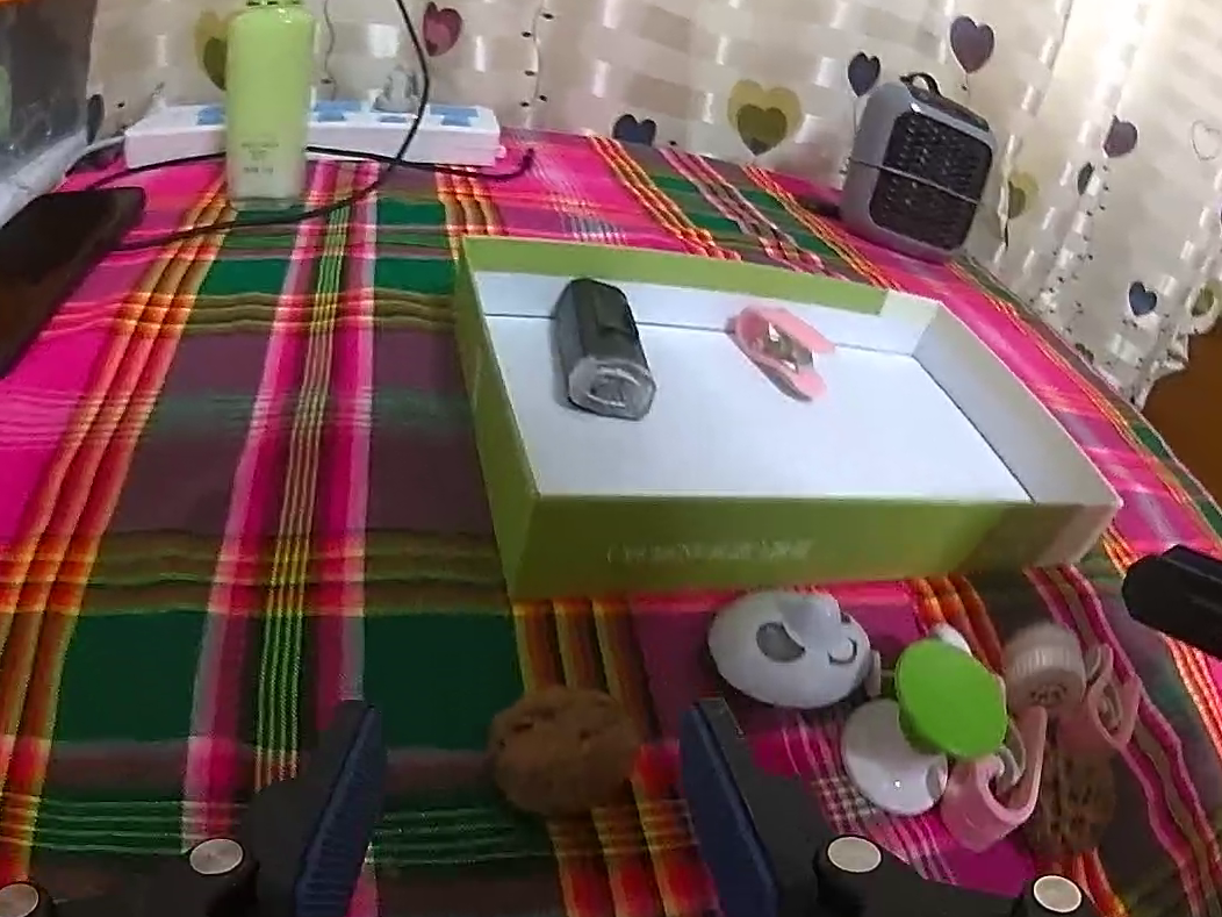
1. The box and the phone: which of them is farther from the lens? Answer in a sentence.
It's the phone.
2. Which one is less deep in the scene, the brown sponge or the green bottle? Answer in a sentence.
The brown sponge is in front.
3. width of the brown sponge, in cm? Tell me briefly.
Somewhere near 3.0 cm.
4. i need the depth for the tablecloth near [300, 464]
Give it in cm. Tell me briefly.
Around 20.2 cm.
